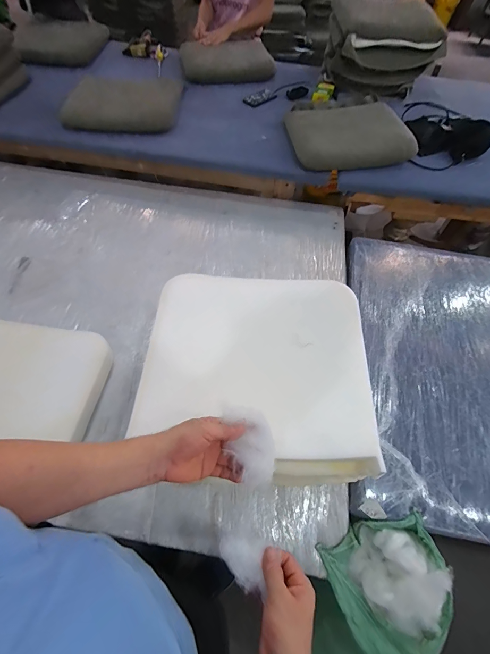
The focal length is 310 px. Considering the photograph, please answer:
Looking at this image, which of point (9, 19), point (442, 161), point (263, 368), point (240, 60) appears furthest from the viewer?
point (9, 19)

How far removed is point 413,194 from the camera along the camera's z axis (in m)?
1.168

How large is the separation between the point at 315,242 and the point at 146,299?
2.063 ft

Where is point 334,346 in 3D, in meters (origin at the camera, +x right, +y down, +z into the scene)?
(0.181, 0.039, 0.621)

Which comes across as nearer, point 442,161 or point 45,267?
point 45,267

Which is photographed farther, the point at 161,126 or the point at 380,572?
the point at 161,126

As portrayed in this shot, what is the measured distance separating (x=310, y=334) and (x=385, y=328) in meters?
0.403

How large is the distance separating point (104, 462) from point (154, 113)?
4.411 ft

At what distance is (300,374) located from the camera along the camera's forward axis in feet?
2.032

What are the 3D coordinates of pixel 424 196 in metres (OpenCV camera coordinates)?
(0.678, -0.492, 1.165)

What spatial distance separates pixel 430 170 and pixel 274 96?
772 millimetres

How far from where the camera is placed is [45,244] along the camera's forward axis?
1.109 meters

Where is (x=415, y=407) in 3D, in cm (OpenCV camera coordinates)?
(44.5, 20.9, 80.5)

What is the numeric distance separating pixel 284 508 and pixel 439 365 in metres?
0.584

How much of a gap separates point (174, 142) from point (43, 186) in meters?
0.560

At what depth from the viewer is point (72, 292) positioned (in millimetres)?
1003

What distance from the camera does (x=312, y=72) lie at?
1.471 meters

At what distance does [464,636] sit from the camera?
1.166 m

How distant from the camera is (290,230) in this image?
3.803ft

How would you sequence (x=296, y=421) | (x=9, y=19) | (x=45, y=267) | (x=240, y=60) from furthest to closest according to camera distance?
1. (x=9, y=19)
2. (x=240, y=60)
3. (x=45, y=267)
4. (x=296, y=421)

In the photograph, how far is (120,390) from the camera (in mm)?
840

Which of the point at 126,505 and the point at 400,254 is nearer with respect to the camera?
the point at 126,505

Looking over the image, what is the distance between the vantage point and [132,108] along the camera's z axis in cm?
121.4
